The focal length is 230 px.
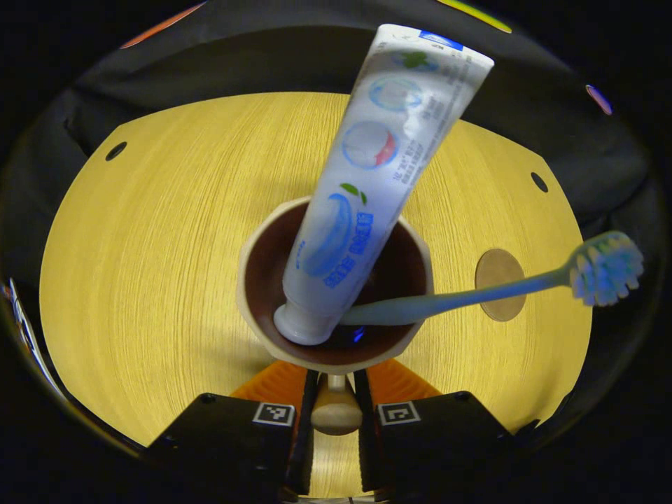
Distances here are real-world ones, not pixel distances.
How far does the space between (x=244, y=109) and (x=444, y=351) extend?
1.918 ft

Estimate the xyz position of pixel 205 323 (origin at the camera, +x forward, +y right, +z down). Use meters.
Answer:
(0.218, -0.153, 0.094)

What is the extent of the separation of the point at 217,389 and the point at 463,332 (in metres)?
0.324

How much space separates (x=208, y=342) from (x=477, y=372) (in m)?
0.362

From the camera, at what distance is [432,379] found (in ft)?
0.727

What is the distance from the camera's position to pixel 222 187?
0.918ft

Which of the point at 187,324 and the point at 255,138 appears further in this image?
the point at 255,138

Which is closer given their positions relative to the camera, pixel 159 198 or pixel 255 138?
pixel 159 198

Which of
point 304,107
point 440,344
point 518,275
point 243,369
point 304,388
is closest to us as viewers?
point 304,388

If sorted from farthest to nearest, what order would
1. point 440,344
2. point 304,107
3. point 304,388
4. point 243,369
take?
point 304,107
point 440,344
point 243,369
point 304,388

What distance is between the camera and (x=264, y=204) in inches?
10.90

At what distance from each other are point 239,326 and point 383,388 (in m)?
0.195

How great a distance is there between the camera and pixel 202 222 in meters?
0.259

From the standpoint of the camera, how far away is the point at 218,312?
225mm

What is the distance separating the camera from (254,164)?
0.299 m

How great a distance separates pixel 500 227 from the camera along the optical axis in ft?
1.016

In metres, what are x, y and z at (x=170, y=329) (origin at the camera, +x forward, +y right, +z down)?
(0.207, -0.207, 0.108)

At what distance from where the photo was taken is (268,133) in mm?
323

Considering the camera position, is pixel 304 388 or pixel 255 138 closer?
pixel 304 388

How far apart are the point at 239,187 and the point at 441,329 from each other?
1.131 feet

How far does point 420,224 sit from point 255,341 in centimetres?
26.7

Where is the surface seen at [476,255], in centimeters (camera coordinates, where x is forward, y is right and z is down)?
(28.4, 20.7, 0.5)

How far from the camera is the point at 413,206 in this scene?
0.298 meters
